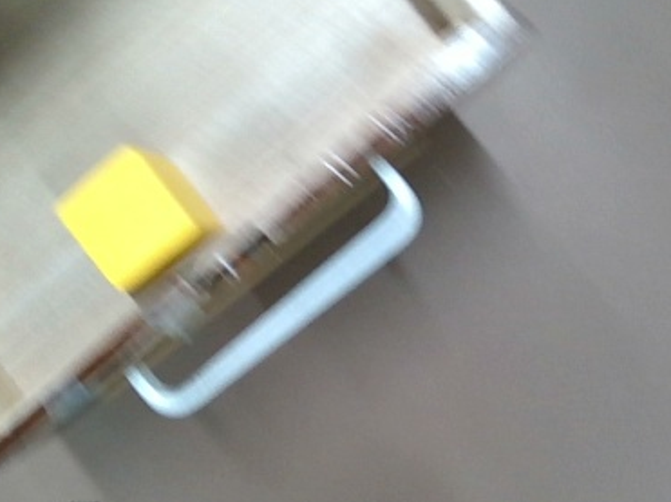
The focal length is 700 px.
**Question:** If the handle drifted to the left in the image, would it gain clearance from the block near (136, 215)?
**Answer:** no

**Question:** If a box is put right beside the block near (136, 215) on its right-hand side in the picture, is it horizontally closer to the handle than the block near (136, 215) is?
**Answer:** yes

